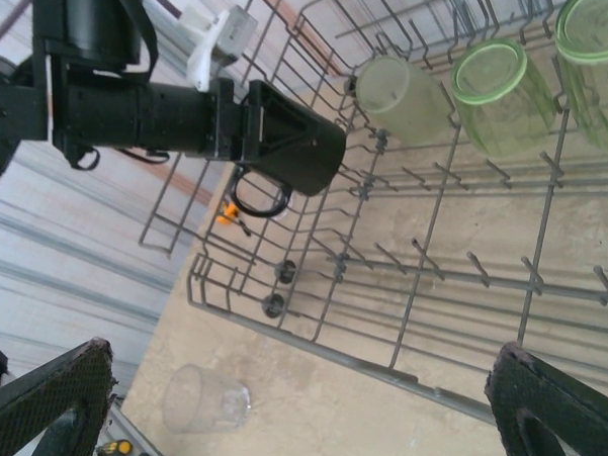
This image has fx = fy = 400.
### How far does the spot at (3, 454) lie from the point of view of this shot?
Around 6.3 cm.

### Is the spot at (601, 101) less than 70 cm out from the lens? (Y/N)
Y.

### depth of the spot at (215, 133)
Around 32.0 cm.

### Work out how far the spot at (532, 47) is from the camera's viewpoint.
Around 48.4 cm.

### Tell me the distance between the camera and the spot at (271, 49).
Around 79.1 cm.

### When you look at this picture and think about how far things are from the camera, which would you say is nearer, the spot at (165, 57) or the spot at (511, 187)?
The spot at (511, 187).

### How much is the distance from the spot at (601, 101) to the spot at (3, 454)?
Around 36.6 cm.

